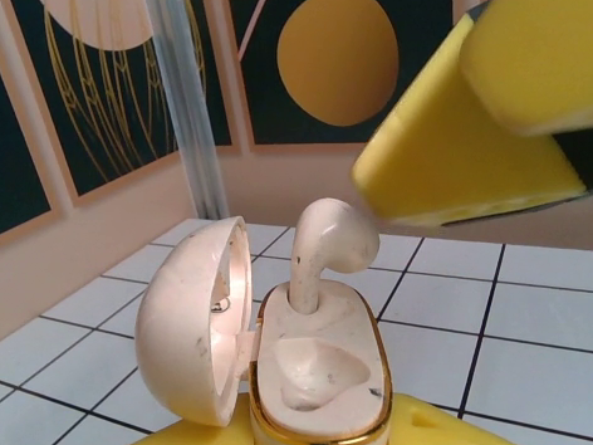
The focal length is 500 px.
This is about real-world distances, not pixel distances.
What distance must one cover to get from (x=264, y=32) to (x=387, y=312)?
0.439m

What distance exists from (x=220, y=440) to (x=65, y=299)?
0.630 meters

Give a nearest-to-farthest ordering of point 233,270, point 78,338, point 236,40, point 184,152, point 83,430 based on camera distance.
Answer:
point 233,270 < point 83,430 < point 78,338 < point 236,40 < point 184,152

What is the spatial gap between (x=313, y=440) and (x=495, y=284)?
1.665 feet

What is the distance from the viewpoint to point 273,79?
2.422ft

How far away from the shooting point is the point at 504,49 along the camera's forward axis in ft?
0.213

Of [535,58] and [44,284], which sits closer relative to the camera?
[535,58]

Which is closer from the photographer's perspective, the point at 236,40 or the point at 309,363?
the point at 309,363

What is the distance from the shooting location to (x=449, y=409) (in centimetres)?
37.7

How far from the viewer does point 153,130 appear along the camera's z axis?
0.765 meters

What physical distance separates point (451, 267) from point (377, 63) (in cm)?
28.5

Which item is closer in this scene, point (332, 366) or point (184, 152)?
point (332, 366)

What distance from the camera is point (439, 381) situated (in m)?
0.406

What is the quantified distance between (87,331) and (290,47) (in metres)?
0.458

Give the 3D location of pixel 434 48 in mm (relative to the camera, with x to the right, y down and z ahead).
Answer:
(172, -216, 625)

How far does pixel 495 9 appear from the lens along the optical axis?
65mm

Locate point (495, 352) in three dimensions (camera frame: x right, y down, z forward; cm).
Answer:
(17.5, 11.5, 42.9)

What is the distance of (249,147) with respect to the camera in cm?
80.4

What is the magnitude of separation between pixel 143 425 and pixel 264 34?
1.771 feet

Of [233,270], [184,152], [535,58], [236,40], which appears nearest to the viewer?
[535,58]

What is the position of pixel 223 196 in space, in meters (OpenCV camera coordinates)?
(-0.126, -0.043, 0.860)

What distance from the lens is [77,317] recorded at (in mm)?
587

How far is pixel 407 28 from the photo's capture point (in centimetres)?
62.9
